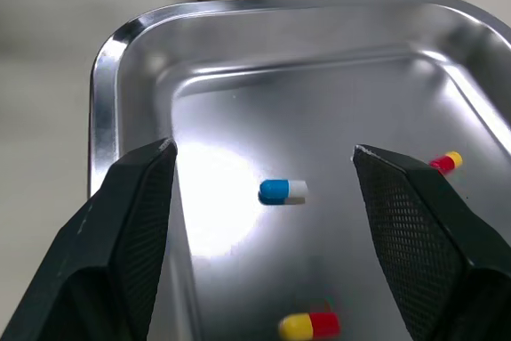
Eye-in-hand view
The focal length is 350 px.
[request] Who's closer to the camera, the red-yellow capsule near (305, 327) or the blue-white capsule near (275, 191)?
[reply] The red-yellow capsule
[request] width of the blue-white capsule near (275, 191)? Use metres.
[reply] About 0.011 metres
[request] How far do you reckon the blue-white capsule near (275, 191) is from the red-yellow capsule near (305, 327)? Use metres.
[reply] About 0.050 metres
